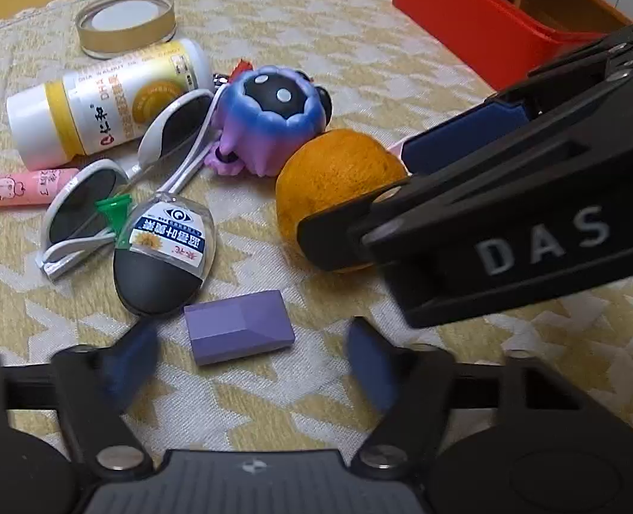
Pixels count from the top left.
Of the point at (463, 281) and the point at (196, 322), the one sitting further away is the point at (196, 322).
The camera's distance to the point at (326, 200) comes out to 0.152 m.
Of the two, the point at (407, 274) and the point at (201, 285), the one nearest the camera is the point at (407, 274).
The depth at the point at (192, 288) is 0.168 m.
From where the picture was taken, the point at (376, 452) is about 0.066 m away.
